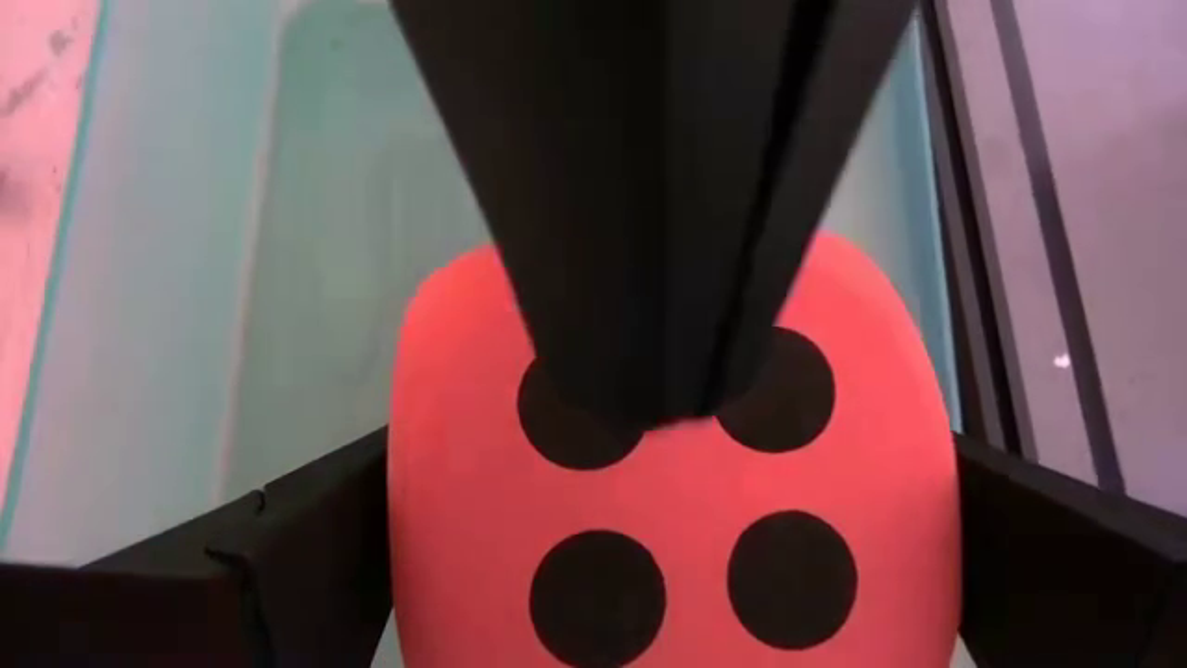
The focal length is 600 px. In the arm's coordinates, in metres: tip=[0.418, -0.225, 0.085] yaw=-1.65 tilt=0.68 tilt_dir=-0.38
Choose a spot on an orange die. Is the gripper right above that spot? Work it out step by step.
Orange die: pixel (668, 520)
Spot straight below the gripper: (654, 438)
Error right in the picture: about -0.003 m
Error up in the picture: about -0.014 m
Picture right, in the arm's axes = (cos(yaw), sin(yaw)) = (cos(-1.65), sin(-1.65)) = (-0.079, -0.997)
Picture up, in the arm's axes = (-sin(yaw), cos(yaw)) = (0.997, -0.079)
Move = error right * picture right + error up * picture up = -0.003 * (-0.079, -0.997) + (-0.014) * (0.997, -0.079) = (-0.014, 0.004) m
Goal = tip + move = (0.418, -0.225) + (-0.014, 0.004) = (0.404, -0.221) m
Length of the move = sqrt((-0.014)^2 + 0.004^2) = 0.015 m
Lined up (within 0.02 m)? 0.015 < 0.02, so yes
